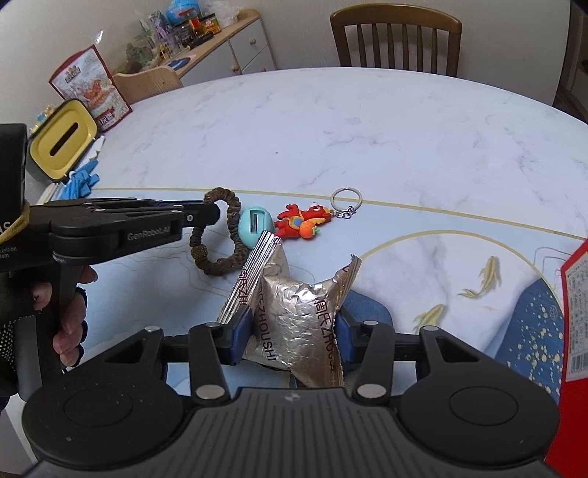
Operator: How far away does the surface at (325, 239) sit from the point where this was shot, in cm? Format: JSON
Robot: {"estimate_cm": 23.7}
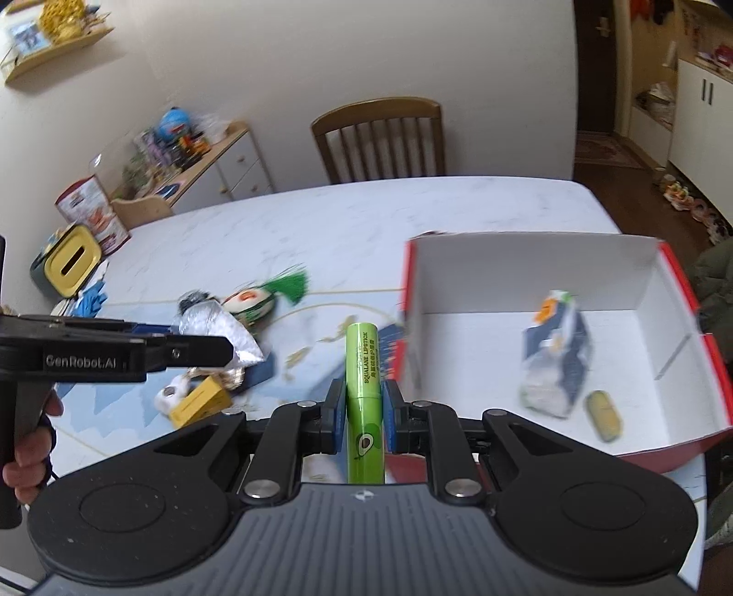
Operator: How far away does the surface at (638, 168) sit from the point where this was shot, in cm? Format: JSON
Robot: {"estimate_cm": 179.0}
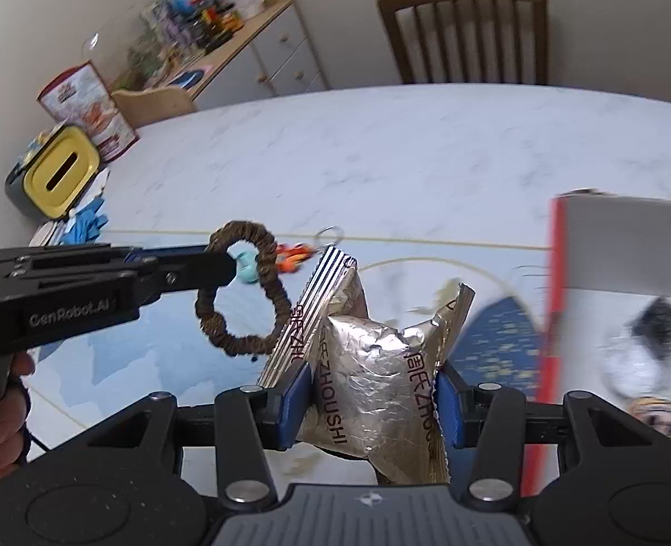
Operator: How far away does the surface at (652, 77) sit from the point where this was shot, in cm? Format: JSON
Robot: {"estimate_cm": 89.1}
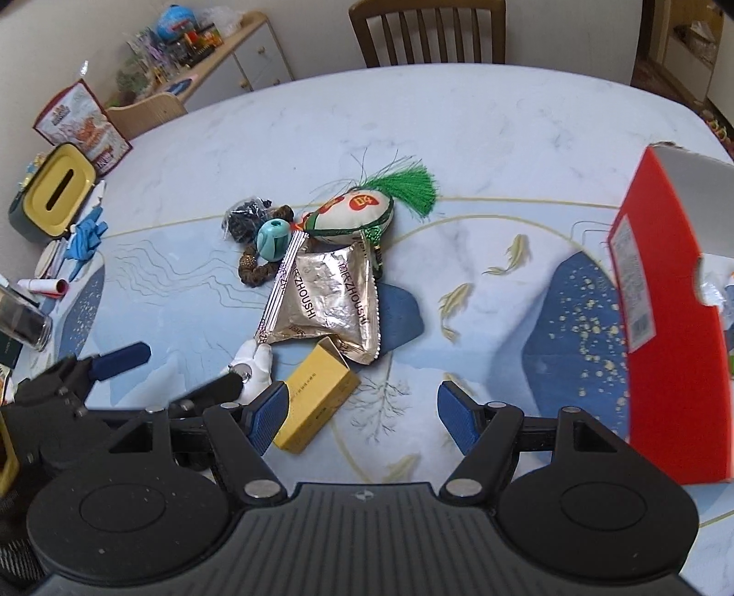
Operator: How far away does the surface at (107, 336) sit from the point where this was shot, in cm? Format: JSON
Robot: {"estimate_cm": 33.1}
